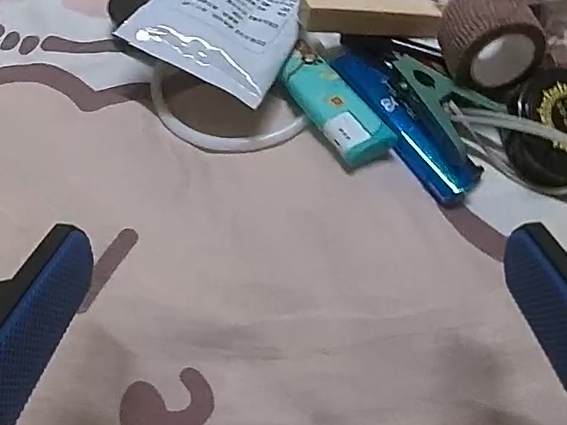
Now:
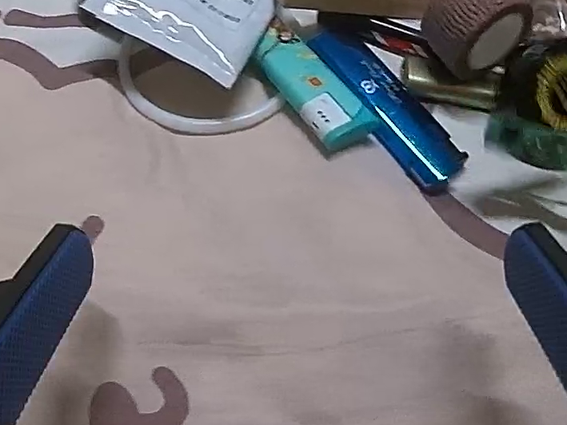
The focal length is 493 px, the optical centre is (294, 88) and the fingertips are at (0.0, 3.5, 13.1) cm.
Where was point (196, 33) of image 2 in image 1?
[223, 57]
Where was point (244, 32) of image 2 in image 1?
[269, 55]
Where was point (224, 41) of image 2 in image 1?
[250, 63]
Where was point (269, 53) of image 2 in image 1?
[293, 74]
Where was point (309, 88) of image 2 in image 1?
[331, 107]
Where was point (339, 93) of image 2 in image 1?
[360, 111]
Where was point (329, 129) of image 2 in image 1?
[350, 146]
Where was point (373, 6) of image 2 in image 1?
[392, 27]
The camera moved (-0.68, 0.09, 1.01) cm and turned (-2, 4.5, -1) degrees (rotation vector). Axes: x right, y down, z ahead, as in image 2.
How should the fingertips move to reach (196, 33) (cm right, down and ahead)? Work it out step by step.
Same point in image 1: (223, 57)
Lens distortion: too large to triangulate
Depth ≈ 18.5 cm
Right of the camera = (x - centre x) * depth / focal length = (196 - 294) * 18.5 / 493 = -3.7 cm
Down from the camera = (y - centre y) * depth / focal length = (33 - 88) * 18.5 / 493 = -2.1 cm
From the fingertips = (right, down, depth) - fingertips = (-3.7, -2.1, 18.5) - (0.0, 3.5, 13.1) = (-3.7, -5.6, 5.4) cm
Would the fingertips close on that exact spot? no
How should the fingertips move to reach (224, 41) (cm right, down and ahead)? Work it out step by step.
Same point in image 1: (250, 63)
Lens distortion: small
Corrected for the turn = (250, 63) rotated by (2, -4.5, 1) degrees = (211, 44)
Parallax in x = 211 - 224 = -13 px
Pixels from centre = 211 - 294 = -83 px
Depth = (focal length * move right - pixels from centre * move ahead) / parallax = (493 * (-0.68) - (-83) * 1.01) / (-13) = (-335.24 - (-83.83)) / (-13) = -251.41 / (-13) = 19.3 cm
Right of the camera = (x - centre x) * depth / focal length = (224 - 294) * 19.3 / 493 = -2.7 cm
Down from the camera = (y - centre y) * depth / focal length = (41 - 88) * 19.3 / 493 = -1.8 cm
From the fingertips = (right, down, depth) - fingertips = (-2.7, -1.8, 19.3) - (0.0, 3.5, 13.1) = (-2.7, -5.3, 6.2) cm
Would the fingertips close on that exact spot? no
